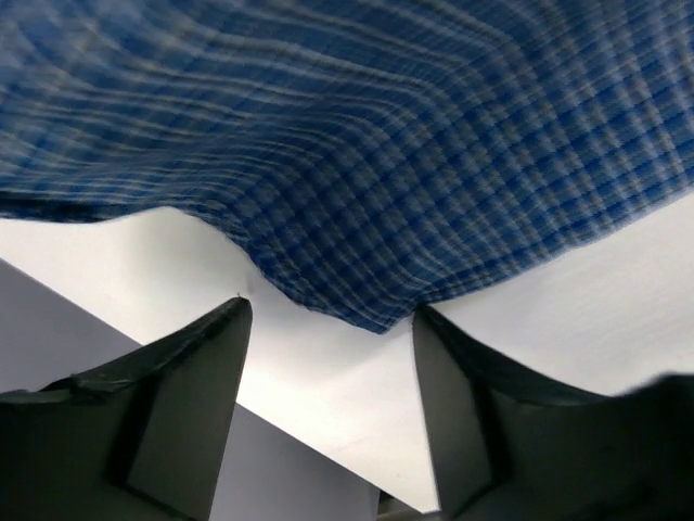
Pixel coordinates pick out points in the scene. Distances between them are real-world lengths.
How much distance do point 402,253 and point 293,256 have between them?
0.109ft

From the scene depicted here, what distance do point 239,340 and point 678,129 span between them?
0.130m

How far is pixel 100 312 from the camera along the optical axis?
0.163 m

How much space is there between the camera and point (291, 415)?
0.641 ft

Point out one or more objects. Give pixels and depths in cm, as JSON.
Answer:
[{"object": "hem", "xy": [377, 322], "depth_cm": 14.4}]

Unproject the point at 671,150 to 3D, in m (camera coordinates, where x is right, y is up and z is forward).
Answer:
(0.075, 0.026, 0.097)

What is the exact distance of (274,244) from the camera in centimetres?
12.8

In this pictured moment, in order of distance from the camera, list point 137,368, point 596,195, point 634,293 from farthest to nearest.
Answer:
point 634,293, point 596,195, point 137,368

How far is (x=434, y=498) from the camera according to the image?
23.4cm

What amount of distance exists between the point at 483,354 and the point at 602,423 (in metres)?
0.052

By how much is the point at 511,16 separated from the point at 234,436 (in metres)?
0.213

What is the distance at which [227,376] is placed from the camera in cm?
12.7

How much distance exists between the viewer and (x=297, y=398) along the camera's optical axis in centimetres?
18.6

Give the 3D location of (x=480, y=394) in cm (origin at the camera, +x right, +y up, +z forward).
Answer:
(2.4, -2.3, 7.6)

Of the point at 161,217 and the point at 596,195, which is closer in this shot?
the point at 596,195

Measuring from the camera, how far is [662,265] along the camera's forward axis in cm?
12.0

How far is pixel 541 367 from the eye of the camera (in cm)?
15.4

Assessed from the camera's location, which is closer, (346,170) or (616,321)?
(346,170)
